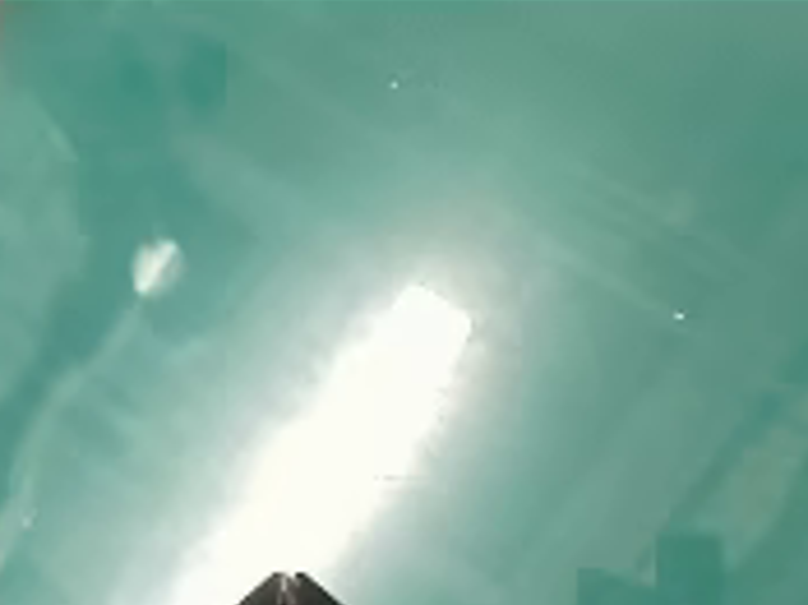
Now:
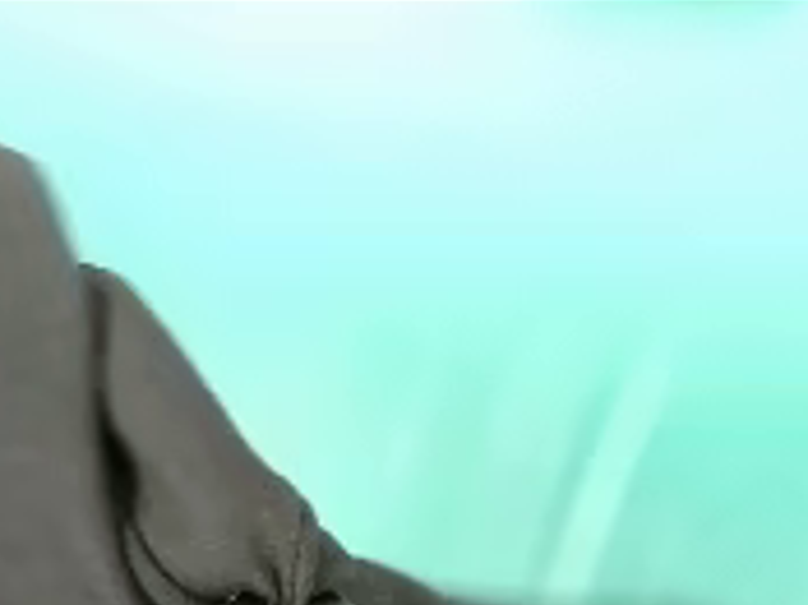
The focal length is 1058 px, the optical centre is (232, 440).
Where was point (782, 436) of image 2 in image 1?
out of view
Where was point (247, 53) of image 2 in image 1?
out of view
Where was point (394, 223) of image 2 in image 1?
out of view
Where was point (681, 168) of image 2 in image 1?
out of view
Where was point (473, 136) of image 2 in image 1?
out of view
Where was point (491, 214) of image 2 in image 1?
out of view
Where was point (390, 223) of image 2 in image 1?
out of view
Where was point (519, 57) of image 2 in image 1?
out of view
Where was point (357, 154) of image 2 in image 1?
out of view
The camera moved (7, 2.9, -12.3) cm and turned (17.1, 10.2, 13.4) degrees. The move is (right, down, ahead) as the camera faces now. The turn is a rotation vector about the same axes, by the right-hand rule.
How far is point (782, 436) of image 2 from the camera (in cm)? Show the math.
Match in image 1: out of view, so can't triangulate
Depth by eye: about 46.1 cm
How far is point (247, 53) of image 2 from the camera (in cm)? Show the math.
Match in image 1: out of view, so can't triangulate
Depth by eye: about 55.1 cm
